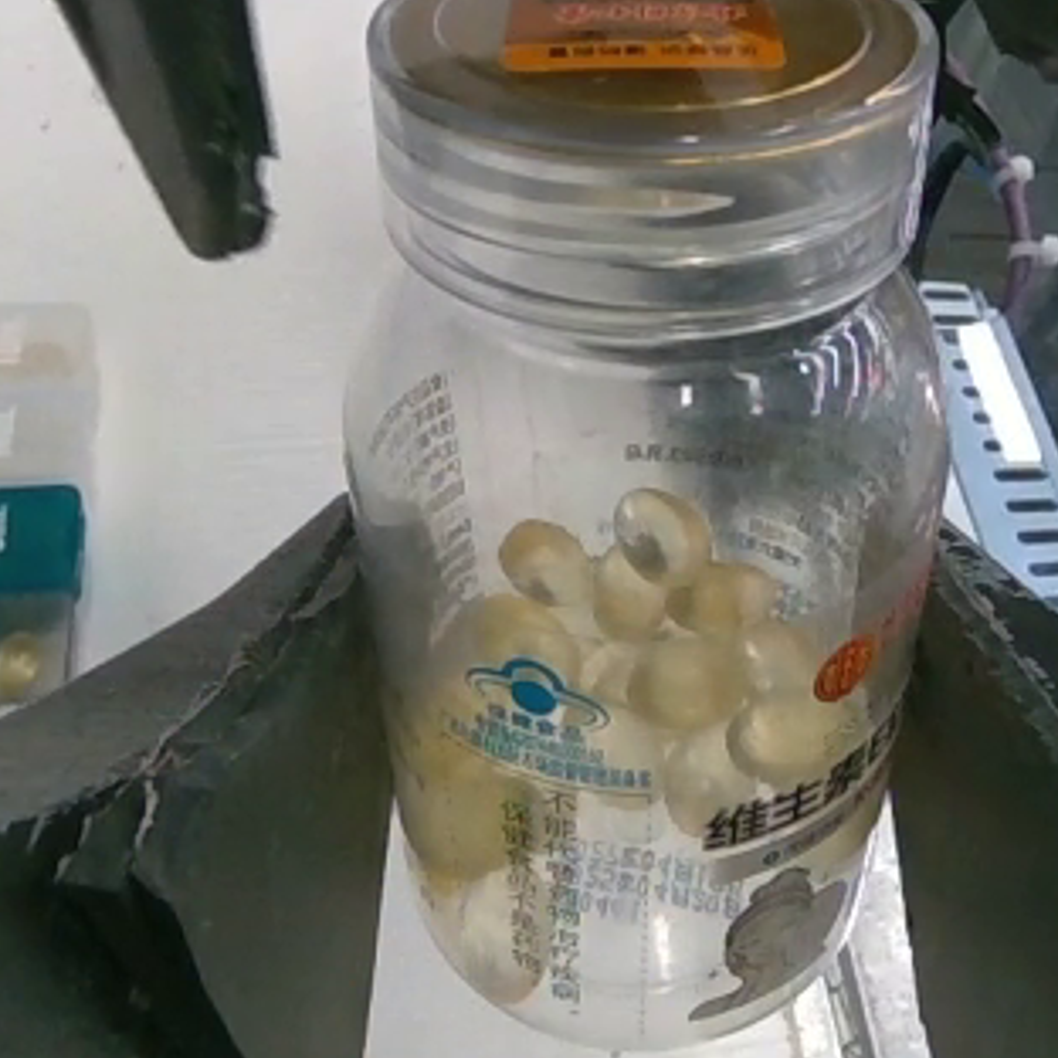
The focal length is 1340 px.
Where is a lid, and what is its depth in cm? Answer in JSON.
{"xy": [652, 133], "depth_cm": 7.9}
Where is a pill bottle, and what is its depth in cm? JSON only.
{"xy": [652, 442], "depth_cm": 9.2}
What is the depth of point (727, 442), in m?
0.093
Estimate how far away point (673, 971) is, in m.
0.118
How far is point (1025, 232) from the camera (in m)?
0.476
